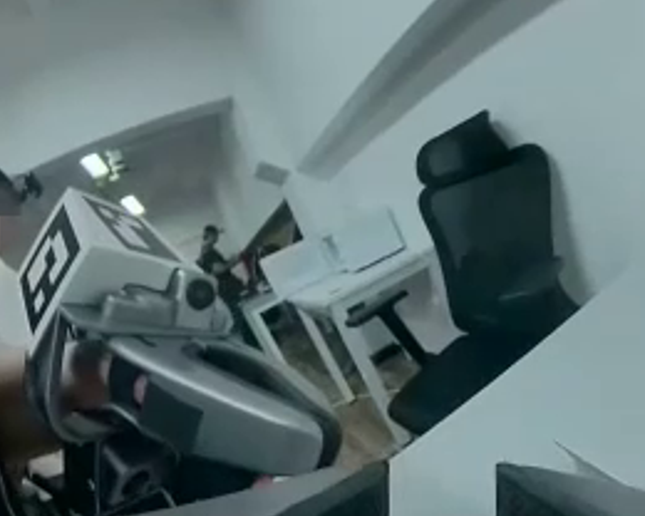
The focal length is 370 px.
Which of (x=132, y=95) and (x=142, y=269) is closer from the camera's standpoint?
(x=142, y=269)

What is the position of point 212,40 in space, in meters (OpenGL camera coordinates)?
(-0.846, 1.527, -2.594)

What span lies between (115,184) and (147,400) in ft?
16.336

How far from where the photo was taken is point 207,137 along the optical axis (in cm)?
455.2

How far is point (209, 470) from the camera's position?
15.3 centimetres

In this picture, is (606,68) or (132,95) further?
(132,95)

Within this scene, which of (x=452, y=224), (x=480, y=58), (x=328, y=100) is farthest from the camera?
(x=328, y=100)

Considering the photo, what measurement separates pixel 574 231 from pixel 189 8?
2923 millimetres

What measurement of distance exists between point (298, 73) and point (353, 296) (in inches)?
47.85

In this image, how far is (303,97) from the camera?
6.545 ft

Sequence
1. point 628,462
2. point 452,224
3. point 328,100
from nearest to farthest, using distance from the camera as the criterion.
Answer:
point 628,462 < point 452,224 < point 328,100

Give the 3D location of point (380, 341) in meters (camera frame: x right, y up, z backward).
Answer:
(0.384, -0.570, -2.516)

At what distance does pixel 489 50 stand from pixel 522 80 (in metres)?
0.153

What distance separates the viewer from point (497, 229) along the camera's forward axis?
1100 millimetres

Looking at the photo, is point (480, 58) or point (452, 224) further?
point (452, 224)

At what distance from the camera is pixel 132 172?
14.759 ft

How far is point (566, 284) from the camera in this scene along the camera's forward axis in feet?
3.449

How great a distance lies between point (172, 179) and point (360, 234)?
3.455 metres

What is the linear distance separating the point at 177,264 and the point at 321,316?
4.910 ft

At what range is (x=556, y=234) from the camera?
1.019 m

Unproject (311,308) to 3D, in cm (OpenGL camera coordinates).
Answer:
(-5.4, -22.7, -171.2)

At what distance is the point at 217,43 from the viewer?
2.601 metres

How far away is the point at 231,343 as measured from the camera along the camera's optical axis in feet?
0.683
